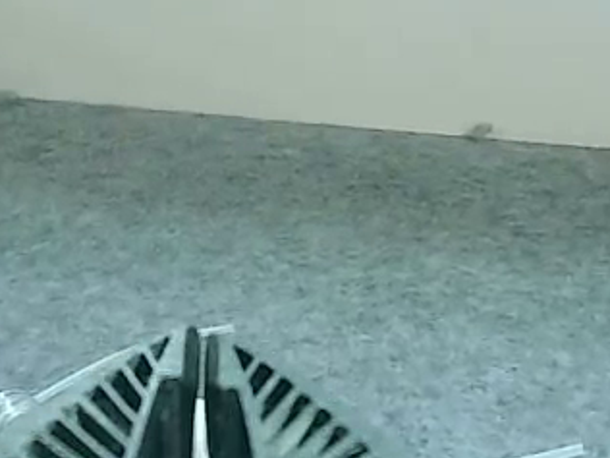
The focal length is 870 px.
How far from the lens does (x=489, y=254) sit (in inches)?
14.59

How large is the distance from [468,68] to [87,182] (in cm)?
20.0

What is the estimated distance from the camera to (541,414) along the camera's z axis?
0.295 m

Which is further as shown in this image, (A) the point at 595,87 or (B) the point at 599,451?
(A) the point at 595,87

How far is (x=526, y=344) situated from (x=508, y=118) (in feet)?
0.547

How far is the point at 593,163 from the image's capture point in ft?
1.428

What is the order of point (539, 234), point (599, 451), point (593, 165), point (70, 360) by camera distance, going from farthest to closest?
point (593, 165) > point (539, 234) > point (70, 360) > point (599, 451)

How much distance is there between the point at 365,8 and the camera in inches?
17.27

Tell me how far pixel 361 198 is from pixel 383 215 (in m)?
0.018

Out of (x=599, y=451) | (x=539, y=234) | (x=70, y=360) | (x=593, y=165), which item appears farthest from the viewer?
(x=593, y=165)

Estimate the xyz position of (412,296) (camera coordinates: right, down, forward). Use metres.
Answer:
(0.042, 0.027, 0.347)

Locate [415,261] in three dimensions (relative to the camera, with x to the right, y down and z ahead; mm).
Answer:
(46, 14, 366)

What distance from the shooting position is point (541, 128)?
0.456m

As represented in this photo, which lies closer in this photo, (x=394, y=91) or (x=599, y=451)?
(x=599, y=451)

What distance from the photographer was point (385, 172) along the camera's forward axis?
428 mm

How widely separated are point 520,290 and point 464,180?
8.7 centimetres

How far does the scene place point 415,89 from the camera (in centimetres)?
45.7

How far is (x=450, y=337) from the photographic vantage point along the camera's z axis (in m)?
0.327

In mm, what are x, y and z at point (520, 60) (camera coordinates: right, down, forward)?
(108, -84, 439)

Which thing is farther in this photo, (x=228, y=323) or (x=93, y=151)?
(x=93, y=151)

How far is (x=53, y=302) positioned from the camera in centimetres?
34.0

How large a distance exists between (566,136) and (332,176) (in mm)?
127

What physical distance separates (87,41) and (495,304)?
0.889ft
